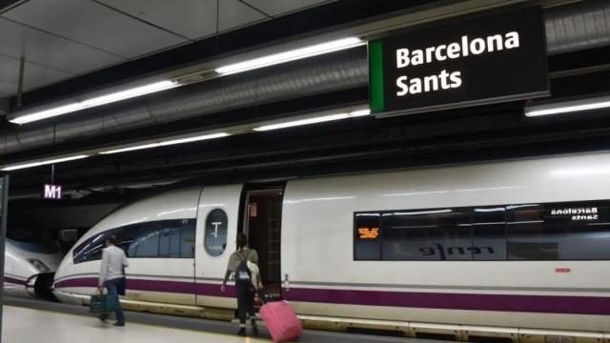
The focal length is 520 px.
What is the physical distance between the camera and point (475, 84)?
12.7 ft

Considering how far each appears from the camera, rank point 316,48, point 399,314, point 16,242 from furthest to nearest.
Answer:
point 16,242
point 399,314
point 316,48

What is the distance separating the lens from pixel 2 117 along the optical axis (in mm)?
10852

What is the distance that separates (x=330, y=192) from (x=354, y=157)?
9.83ft

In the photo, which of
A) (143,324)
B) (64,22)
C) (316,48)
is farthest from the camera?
(143,324)

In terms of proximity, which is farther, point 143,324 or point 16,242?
point 16,242

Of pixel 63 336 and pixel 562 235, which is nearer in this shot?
pixel 562 235

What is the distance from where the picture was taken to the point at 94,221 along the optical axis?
20328 millimetres

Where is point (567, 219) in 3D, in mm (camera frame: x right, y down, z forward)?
(3056, 560, 6051)

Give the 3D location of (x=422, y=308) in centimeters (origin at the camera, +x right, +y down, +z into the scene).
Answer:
(151, 176, 667)

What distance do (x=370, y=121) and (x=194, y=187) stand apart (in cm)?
346

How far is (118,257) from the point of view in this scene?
8.25m

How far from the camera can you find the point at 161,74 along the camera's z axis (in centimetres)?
520

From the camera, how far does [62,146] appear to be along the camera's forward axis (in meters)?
10.3

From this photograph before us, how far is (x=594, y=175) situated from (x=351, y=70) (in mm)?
3072

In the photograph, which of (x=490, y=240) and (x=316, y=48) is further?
(x=490, y=240)

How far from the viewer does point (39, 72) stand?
7.64m

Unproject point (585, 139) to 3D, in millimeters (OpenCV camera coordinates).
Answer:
(3474, -395, 6434)

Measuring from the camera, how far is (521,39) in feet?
12.3

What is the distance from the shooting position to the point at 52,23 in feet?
18.8

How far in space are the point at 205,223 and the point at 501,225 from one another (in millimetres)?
4820

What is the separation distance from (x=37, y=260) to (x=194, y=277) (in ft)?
24.2

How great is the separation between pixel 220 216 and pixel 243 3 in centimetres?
433
